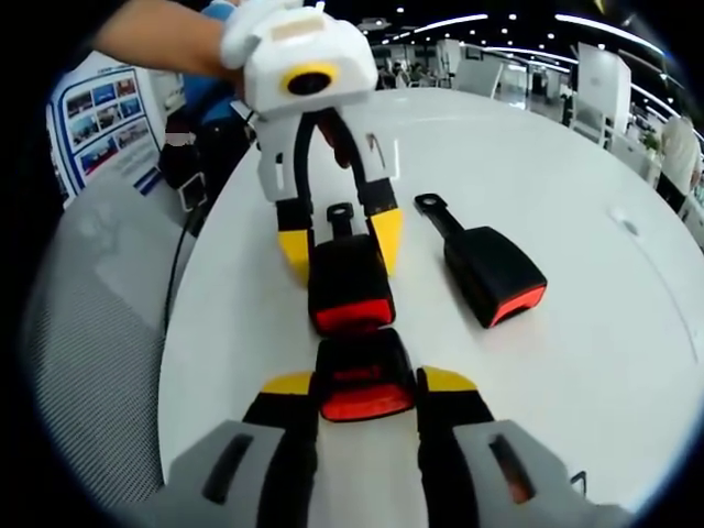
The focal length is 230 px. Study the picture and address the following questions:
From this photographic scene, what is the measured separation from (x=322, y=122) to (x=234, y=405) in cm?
21.3

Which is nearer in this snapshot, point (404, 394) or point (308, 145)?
point (404, 394)

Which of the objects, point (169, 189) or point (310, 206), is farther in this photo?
point (169, 189)

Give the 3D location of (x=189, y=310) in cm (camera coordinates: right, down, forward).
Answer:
(-17.2, 4.1, 18.5)

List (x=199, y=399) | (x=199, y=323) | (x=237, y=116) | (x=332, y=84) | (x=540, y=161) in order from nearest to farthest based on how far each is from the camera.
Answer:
1. (x=332, y=84)
2. (x=199, y=399)
3. (x=199, y=323)
4. (x=540, y=161)
5. (x=237, y=116)

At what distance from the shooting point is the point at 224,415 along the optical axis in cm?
11.7

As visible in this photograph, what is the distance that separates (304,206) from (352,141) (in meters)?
0.056

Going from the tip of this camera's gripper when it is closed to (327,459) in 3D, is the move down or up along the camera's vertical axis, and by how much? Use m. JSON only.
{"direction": "down", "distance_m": 0.044}

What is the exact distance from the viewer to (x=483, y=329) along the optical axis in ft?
0.440

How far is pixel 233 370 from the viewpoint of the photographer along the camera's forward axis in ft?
0.460

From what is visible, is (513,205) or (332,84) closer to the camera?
(332,84)

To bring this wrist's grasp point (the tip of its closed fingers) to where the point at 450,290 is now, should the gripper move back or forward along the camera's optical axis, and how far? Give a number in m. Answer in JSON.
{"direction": "forward", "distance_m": 0.033}

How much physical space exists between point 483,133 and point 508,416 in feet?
1.698

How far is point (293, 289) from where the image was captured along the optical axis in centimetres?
18.3

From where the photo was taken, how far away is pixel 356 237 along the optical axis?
6.82 inches

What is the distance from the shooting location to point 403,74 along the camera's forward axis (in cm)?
401.9

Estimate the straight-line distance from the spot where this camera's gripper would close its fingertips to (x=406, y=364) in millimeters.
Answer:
27

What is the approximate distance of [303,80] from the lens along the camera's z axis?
0.286ft

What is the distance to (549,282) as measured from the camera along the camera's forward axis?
5.70 inches

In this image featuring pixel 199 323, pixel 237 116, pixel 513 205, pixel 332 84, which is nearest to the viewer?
pixel 332 84

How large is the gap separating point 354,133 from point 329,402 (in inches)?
6.30

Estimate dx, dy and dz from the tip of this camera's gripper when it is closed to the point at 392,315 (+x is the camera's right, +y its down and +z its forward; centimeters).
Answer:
(1.4, -3.5, 0.9)

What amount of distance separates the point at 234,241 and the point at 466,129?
0.508 metres

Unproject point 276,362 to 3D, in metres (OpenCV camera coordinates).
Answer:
(-0.058, 0.063, 0.142)

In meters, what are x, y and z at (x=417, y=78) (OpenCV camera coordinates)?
(1.339, -4.571, 4.027)

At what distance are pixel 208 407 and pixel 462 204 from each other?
0.976 ft

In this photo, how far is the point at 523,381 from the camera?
105 millimetres
